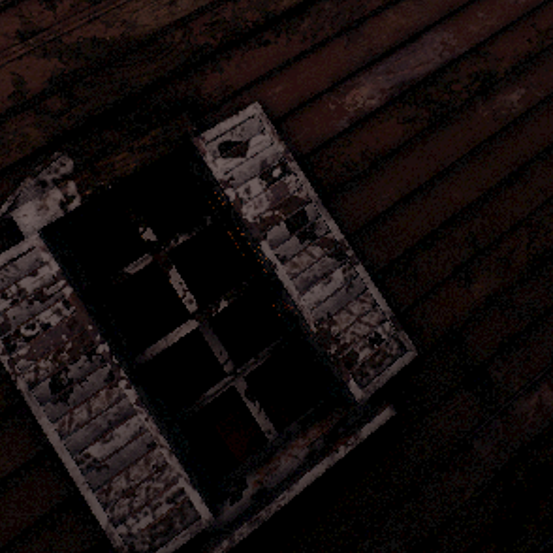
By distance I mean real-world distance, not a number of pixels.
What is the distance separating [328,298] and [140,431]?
96 centimetres

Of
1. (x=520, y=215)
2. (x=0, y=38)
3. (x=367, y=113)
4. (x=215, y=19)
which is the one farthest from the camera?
(x=520, y=215)

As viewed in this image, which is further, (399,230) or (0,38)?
(399,230)

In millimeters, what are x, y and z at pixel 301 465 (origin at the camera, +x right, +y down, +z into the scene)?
(101, 763, 2765)

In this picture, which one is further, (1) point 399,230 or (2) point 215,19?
(1) point 399,230

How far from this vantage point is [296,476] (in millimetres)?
2708

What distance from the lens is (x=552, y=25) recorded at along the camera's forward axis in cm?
312

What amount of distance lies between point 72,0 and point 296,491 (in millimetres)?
2325

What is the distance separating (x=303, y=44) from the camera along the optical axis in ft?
9.12

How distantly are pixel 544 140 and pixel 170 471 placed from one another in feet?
7.85

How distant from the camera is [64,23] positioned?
8.28ft

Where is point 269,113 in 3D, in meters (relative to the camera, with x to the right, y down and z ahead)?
(-0.03, -0.77, 2.75)

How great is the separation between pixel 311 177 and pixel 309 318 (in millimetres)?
643

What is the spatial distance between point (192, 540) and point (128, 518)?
11.6 inches

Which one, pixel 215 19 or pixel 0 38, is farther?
pixel 215 19

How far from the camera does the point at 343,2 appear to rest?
2833mm

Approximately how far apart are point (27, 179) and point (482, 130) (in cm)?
219

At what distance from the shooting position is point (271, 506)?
265cm

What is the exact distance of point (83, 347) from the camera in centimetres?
253

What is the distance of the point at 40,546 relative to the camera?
259 centimetres

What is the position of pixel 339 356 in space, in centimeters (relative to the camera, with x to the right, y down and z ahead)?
(27, 33, 280)

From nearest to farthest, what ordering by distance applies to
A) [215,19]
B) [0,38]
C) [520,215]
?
[0,38] → [215,19] → [520,215]

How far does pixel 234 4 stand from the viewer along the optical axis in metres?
2.70
